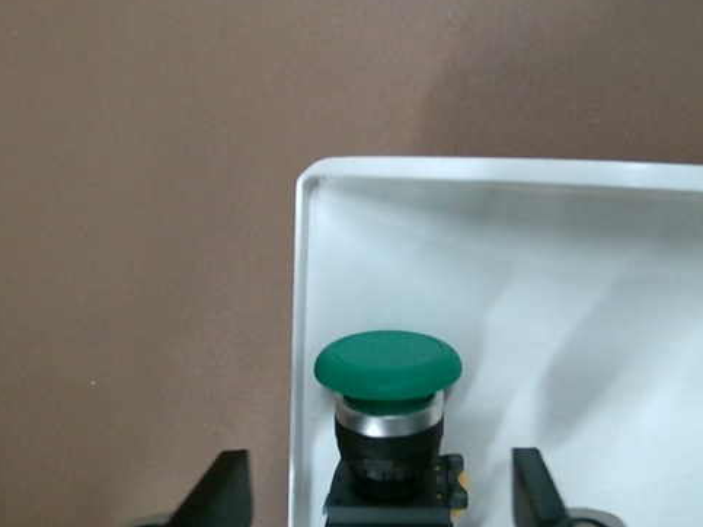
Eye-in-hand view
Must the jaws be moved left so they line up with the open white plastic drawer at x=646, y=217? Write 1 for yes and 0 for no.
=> 0
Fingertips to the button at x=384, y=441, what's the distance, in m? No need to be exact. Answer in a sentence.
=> The gap from the gripper tips to the button at x=384, y=441 is around 0.04 metres.
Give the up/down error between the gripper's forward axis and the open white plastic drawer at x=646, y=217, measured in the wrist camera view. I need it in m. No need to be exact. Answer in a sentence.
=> Measured in the wrist cam image, the open white plastic drawer at x=646, y=217's vertical distance from the end effector's aim line is 0.07 metres up.
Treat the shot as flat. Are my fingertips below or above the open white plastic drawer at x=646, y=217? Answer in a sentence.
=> In the shot, the fingertips are below the open white plastic drawer at x=646, y=217.
